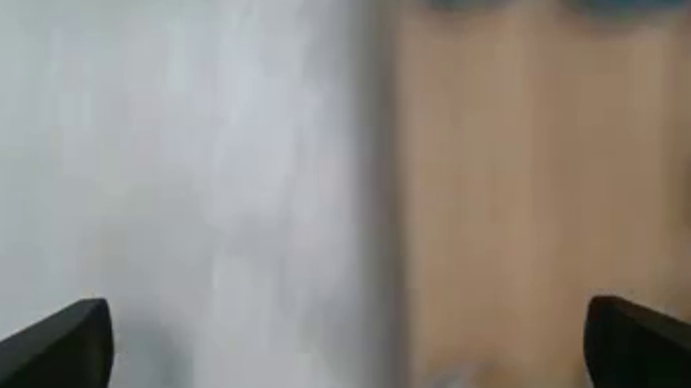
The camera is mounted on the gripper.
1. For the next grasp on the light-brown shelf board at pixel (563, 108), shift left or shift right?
right
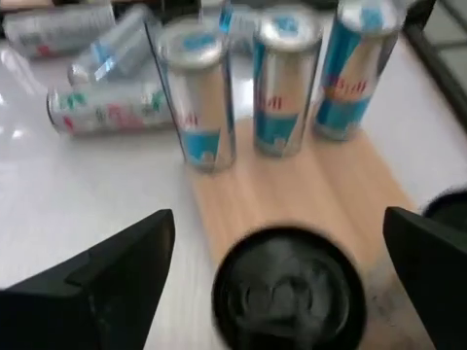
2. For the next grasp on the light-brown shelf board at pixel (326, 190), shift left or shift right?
right
